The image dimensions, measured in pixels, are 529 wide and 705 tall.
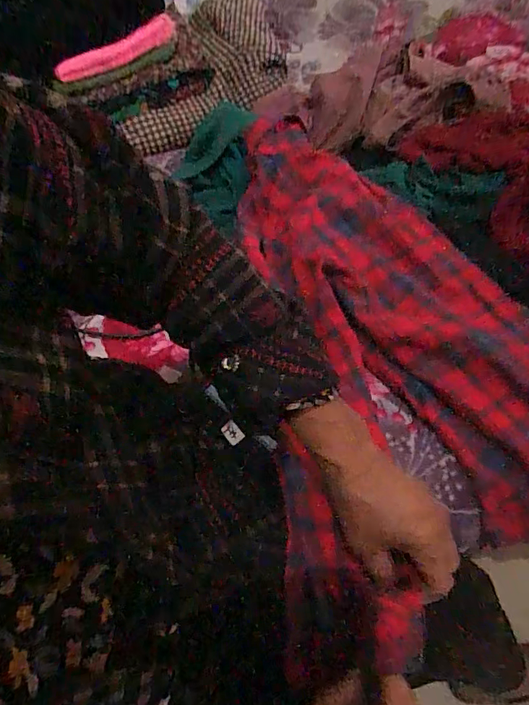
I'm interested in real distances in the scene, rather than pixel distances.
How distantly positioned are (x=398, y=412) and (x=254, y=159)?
401mm

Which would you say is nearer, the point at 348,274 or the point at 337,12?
the point at 348,274

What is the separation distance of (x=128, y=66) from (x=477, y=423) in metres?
0.694

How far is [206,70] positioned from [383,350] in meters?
0.539

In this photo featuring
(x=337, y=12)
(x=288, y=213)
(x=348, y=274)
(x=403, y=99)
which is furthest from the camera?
(x=337, y=12)

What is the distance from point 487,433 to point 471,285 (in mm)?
189

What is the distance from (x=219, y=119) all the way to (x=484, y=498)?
0.662 meters

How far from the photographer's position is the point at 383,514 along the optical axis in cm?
28.3

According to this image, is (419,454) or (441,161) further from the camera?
(441,161)

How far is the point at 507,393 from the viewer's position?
1.503 ft

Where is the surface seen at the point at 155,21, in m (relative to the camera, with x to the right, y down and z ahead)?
(-0.154, -0.465, 0.661)

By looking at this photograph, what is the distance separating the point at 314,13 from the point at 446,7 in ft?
0.857

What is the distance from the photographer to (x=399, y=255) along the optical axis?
549 millimetres

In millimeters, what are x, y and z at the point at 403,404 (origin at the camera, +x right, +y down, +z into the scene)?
(154, 59, 478)

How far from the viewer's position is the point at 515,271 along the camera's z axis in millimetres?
550

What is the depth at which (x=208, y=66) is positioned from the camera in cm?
72.4

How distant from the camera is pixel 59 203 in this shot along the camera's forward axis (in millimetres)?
226

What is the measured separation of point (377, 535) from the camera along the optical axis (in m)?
0.285

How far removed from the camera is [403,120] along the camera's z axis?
2.254ft

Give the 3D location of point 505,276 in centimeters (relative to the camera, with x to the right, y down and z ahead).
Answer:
(29.9, -9.2, 54.6)

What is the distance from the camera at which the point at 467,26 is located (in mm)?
895

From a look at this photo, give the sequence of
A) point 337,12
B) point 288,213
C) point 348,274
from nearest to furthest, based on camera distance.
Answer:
point 348,274 → point 288,213 → point 337,12

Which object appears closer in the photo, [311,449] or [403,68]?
[311,449]
